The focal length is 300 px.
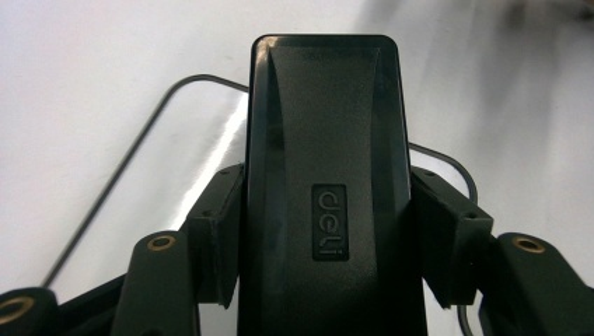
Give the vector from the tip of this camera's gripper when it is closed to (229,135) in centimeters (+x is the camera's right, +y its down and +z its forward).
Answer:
(-4.4, -2.3, 3.7)

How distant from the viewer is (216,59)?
172mm

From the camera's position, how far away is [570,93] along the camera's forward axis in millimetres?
178

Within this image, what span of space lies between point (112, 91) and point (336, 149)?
0.455 feet

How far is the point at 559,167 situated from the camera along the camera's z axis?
0.157m

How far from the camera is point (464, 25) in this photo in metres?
0.195

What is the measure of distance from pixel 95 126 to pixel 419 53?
0.185 m

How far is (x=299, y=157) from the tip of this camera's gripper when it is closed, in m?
0.035

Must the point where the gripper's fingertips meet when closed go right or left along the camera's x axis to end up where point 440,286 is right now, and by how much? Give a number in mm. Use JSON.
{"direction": "right", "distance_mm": 22}

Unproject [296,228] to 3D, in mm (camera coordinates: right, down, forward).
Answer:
(0, 15, 74)

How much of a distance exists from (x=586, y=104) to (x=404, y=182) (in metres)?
0.175

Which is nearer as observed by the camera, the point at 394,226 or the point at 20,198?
the point at 394,226

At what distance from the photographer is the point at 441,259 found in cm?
6.7

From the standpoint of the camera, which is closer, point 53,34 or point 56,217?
point 56,217

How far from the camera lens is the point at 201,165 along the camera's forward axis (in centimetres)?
14.3

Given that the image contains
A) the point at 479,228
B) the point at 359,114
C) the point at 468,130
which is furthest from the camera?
the point at 468,130

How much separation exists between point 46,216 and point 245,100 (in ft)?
0.343

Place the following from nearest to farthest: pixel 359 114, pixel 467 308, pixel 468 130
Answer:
pixel 359 114 → pixel 467 308 → pixel 468 130

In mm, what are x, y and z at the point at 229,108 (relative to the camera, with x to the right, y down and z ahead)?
(-34, -30, 156)

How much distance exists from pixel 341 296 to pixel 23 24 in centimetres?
22.8

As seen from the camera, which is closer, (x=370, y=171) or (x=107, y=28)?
(x=370, y=171)

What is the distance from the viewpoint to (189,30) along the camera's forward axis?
180mm

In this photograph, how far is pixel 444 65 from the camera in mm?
180

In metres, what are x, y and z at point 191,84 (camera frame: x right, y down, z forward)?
(-0.055, -0.044, 0.160)

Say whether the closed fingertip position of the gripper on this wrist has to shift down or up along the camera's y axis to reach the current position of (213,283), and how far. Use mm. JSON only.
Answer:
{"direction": "down", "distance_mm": 18}

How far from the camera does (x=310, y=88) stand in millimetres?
86
